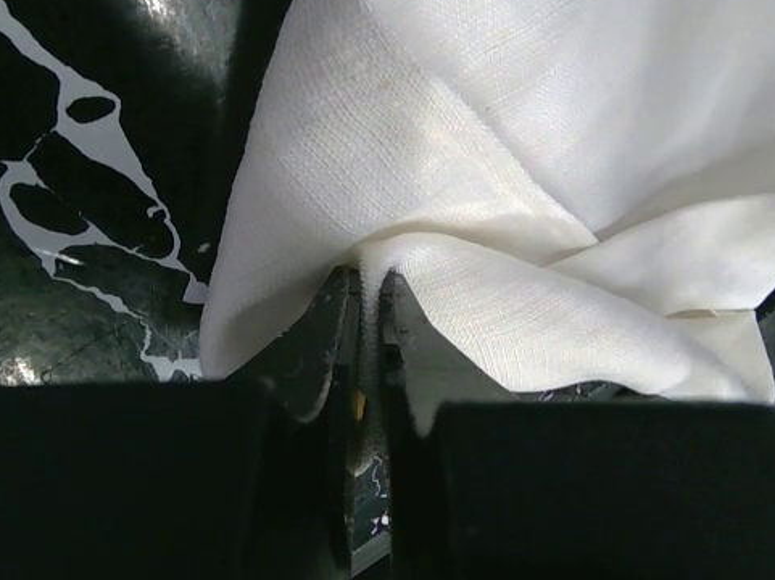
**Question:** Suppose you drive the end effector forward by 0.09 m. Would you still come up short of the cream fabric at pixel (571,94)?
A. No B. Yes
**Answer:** A

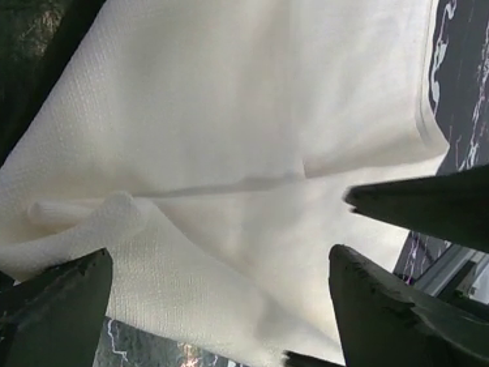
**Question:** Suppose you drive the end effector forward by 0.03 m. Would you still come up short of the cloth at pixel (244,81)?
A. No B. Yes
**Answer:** B

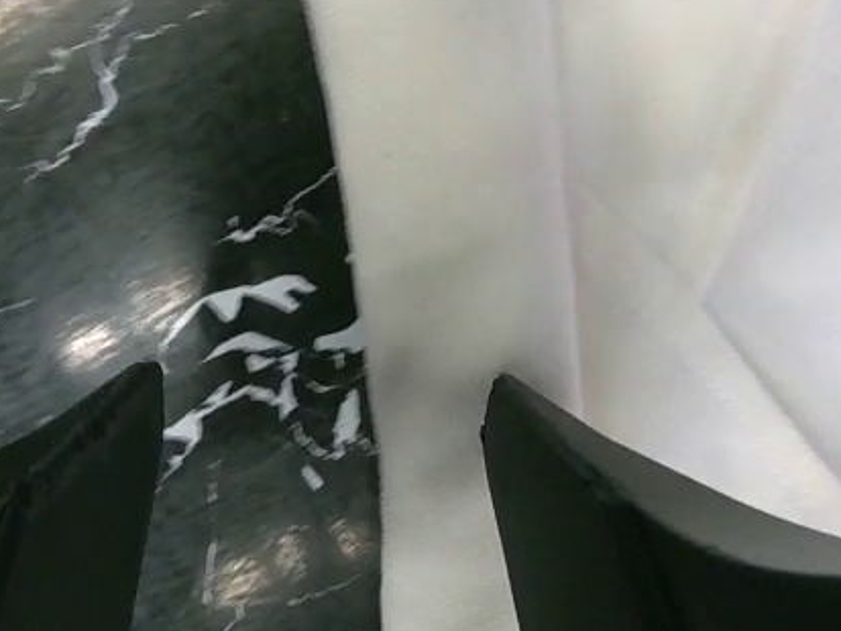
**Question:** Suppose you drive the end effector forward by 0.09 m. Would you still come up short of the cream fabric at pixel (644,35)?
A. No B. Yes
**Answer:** A

